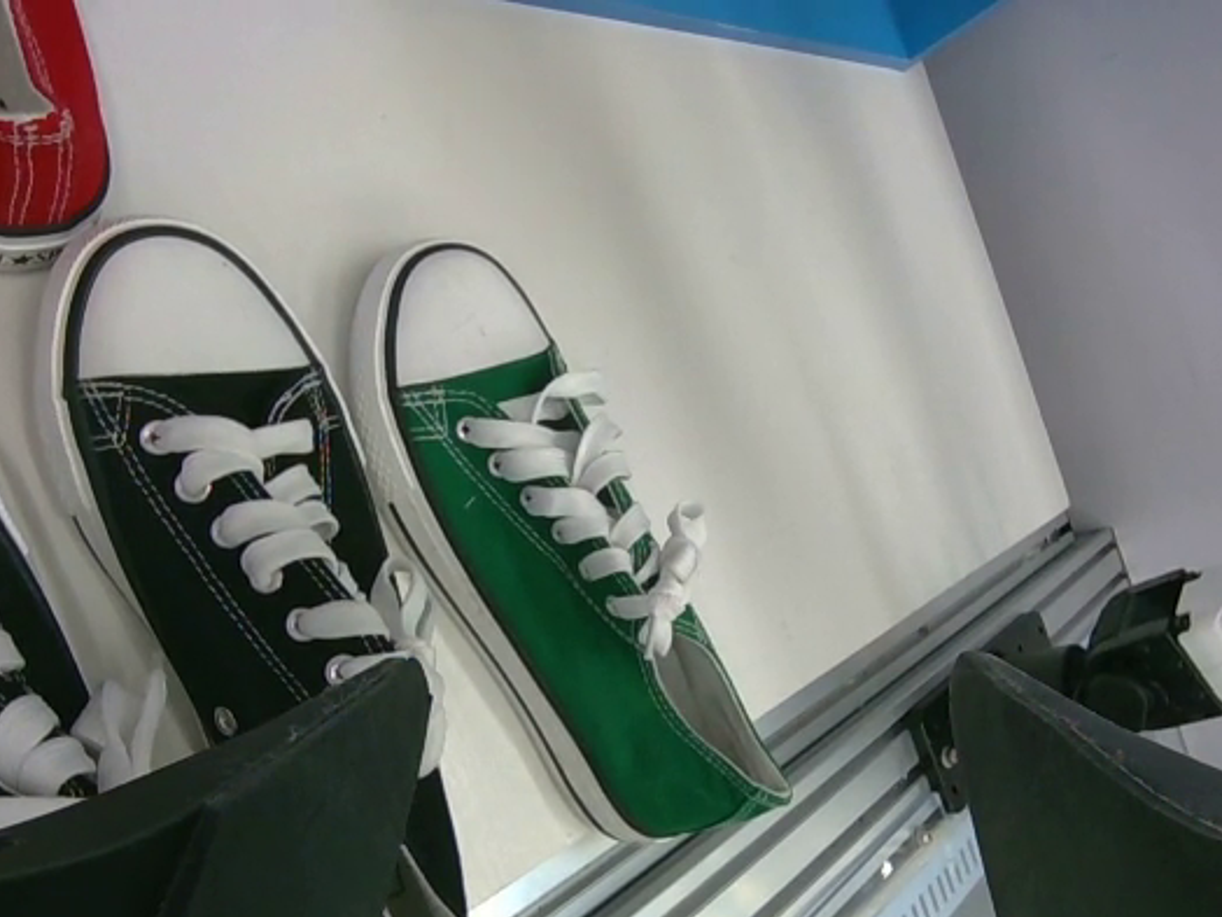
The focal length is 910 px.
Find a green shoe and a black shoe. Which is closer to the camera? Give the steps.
Green shoe: at (493, 453), depth ≈ 33.4 cm
Black shoe: at (197, 432), depth ≈ 25.2 cm
Depths: 25.2 < 33.4
Answer: black shoe
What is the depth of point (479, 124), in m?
0.413
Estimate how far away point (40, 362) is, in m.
0.256
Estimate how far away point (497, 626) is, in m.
0.341
